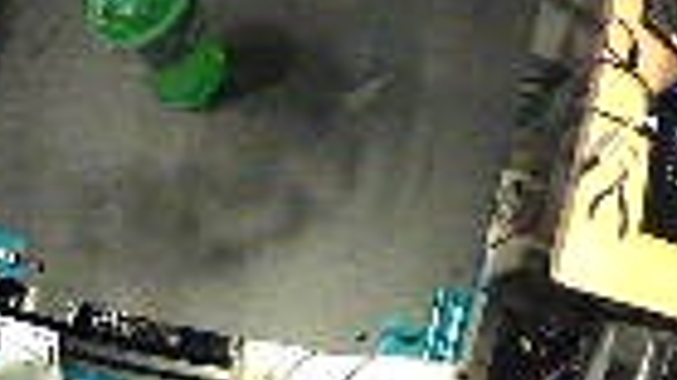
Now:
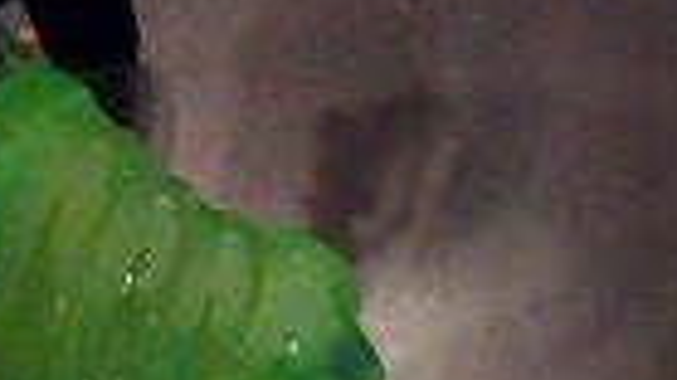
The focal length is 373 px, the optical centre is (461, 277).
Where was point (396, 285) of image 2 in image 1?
hidden
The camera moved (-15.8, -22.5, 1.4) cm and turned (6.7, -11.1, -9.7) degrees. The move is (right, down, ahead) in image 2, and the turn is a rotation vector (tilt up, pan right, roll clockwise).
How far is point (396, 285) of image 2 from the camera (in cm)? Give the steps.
In image 1: hidden, so can't triangulate
Depth ≈ 33.3 cm
